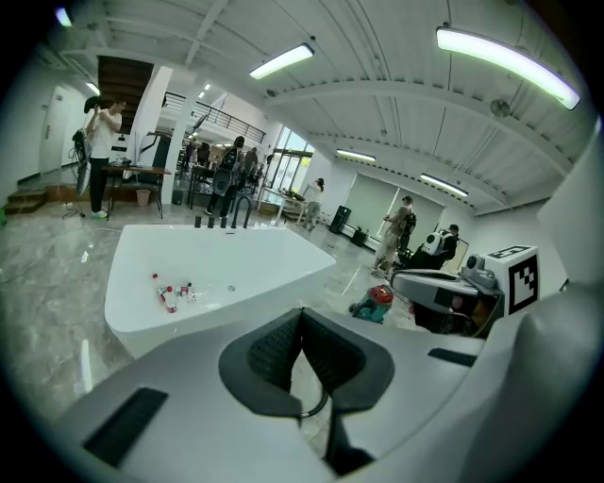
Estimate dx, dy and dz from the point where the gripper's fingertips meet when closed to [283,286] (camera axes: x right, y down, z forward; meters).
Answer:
(-0.105, 0.201, 0.652)

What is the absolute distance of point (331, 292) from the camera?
71.51 inches

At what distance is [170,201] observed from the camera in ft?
7.55

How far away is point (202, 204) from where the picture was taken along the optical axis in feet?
9.25

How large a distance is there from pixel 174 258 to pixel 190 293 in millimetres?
273

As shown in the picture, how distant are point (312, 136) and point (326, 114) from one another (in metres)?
1.44

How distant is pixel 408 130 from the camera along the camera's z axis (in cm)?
192.7

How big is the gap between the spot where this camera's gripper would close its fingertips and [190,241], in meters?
1.10

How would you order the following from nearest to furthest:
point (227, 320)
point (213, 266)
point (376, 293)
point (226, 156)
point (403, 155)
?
1. point (227, 320)
2. point (213, 266)
3. point (376, 293)
4. point (226, 156)
5. point (403, 155)

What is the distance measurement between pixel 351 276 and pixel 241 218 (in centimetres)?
267.1

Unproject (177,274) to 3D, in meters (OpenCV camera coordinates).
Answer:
(-0.902, 0.255, 0.841)

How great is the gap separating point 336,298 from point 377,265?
206.3 centimetres

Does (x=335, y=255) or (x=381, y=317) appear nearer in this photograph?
(x=381, y=317)

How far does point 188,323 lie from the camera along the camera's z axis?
0.38 m

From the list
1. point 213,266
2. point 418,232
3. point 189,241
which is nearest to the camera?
point 189,241

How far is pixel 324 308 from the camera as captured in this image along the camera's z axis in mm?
1504

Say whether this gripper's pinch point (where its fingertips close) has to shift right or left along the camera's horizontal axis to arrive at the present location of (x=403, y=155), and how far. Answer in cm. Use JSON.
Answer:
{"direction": "right", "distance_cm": 237.1}

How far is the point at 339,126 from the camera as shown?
3.00m

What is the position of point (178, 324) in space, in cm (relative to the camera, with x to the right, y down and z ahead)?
(-41.4, 28.4, 35.4)

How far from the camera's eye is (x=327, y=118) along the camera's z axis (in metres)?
2.81

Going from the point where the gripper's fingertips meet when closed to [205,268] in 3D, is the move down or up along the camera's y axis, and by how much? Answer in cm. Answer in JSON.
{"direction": "down", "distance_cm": 17.0}

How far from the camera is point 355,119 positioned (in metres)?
2.42

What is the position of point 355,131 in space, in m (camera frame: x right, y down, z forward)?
(1.341, -2.702, 2.923)

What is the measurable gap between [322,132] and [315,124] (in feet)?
1.33

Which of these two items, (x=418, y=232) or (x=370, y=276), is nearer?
(x=370, y=276)

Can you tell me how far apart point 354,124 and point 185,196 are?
13.701 ft

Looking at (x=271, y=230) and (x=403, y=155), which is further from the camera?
(x=403, y=155)
